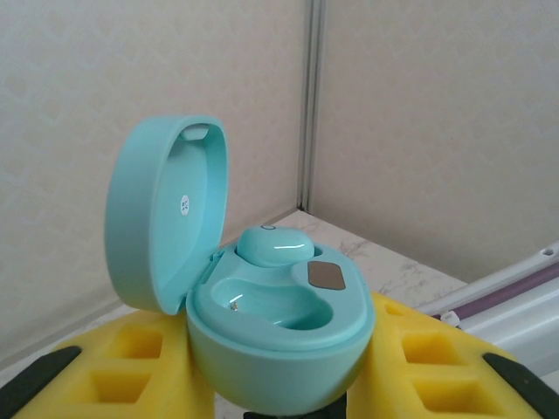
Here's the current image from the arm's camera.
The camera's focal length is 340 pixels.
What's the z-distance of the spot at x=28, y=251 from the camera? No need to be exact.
About 53 cm
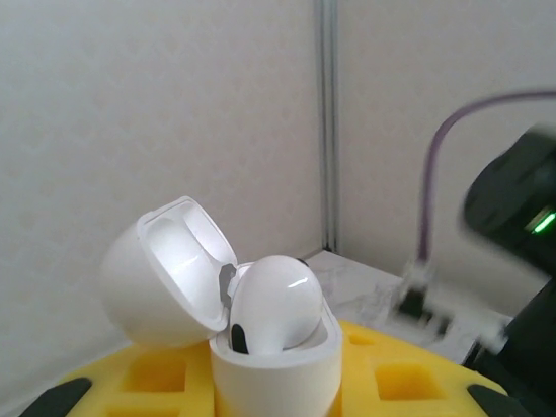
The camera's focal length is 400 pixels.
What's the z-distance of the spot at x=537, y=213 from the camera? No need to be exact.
About 19 cm
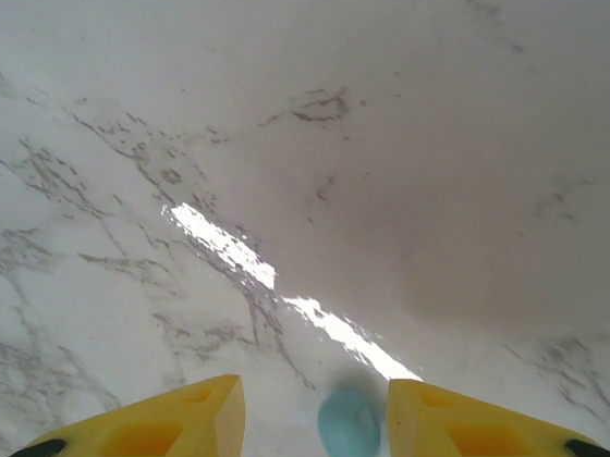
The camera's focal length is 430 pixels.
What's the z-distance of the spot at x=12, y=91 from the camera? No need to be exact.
About 12 cm
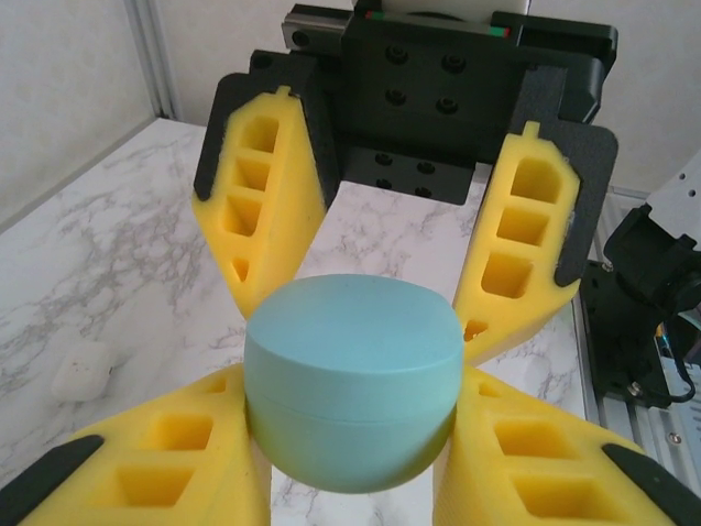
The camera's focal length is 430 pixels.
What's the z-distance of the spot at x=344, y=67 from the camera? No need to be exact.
About 13 cm
